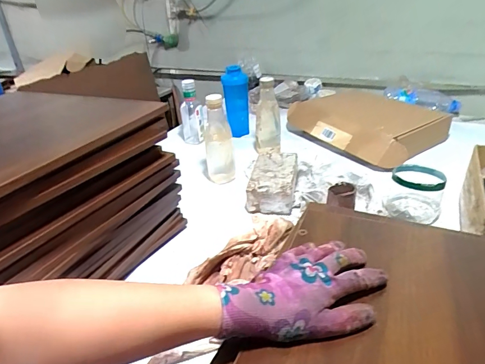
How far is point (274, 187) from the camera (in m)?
0.862
